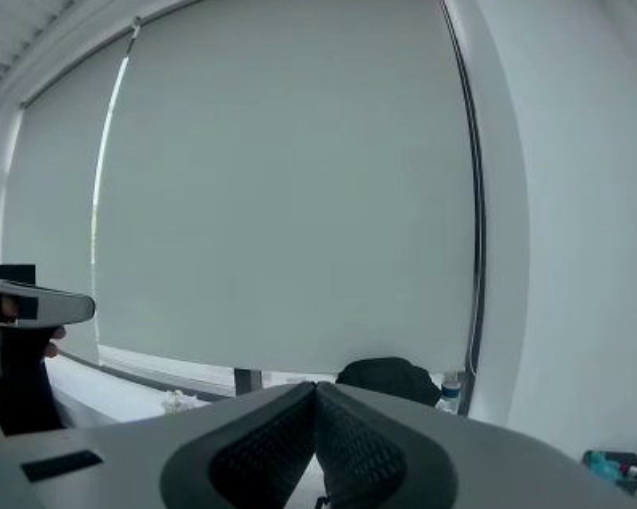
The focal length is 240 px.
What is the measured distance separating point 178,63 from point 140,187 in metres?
0.641

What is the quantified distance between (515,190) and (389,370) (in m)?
0.669

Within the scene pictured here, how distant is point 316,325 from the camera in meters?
0.826

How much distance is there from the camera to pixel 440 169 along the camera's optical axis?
2.580 ft

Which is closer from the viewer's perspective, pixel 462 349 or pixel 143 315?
pixel 462 349

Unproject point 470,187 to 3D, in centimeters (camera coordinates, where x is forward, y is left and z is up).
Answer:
(77.4, -54.2, 24.6)

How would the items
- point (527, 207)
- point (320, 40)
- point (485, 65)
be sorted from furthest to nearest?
point (320, 40) → point (485, 65) → point (527, 207)

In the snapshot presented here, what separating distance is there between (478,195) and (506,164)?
163mm

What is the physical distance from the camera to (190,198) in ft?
2.923

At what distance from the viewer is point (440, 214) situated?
0.785 metres

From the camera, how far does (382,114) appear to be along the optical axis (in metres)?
0.811

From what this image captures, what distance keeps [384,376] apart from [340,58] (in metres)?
1.183

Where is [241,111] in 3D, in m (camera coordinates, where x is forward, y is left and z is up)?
(0.874, 0.304, 0.569)

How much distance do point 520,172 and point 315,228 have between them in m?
0.657

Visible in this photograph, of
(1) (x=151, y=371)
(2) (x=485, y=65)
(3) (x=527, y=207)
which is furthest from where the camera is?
(1) (x=151, y=371)

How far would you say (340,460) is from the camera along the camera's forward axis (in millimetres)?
78

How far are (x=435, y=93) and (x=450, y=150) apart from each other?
0.240 meters

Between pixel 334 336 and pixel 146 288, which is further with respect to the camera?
pixel 146 288

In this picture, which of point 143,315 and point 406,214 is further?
point 143,315

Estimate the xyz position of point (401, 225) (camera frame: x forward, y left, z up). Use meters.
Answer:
(0.800, -0.283, 0.100)

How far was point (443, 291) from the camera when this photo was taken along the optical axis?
0.781 metres

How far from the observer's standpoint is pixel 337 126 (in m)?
0.829

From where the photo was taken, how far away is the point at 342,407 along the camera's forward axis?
0.081m
